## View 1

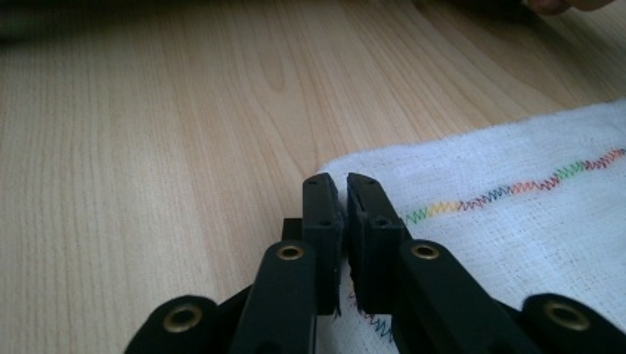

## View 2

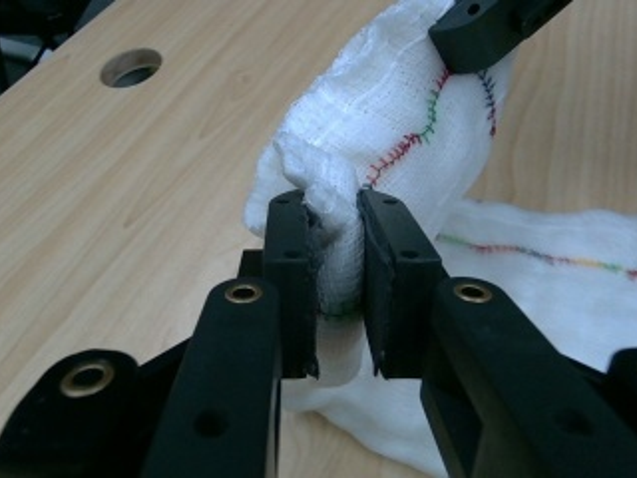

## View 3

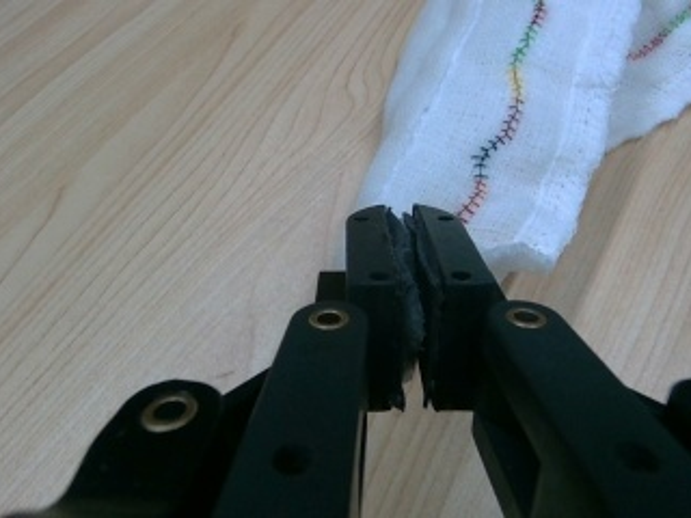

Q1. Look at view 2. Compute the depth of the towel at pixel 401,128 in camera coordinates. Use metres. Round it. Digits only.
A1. 0.12

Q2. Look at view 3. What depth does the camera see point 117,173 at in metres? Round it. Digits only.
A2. 0.19

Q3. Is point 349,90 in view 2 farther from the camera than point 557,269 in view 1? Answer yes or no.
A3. Yes.

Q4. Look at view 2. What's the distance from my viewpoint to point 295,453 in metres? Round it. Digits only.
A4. 0.17

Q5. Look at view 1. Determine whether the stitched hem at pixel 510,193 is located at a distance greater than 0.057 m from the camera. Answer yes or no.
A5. Yes.

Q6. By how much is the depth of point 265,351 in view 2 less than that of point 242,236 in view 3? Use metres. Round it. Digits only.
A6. 0.11

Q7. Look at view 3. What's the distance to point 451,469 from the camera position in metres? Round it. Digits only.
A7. 0.13

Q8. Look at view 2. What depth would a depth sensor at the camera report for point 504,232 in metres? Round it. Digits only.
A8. 0.21

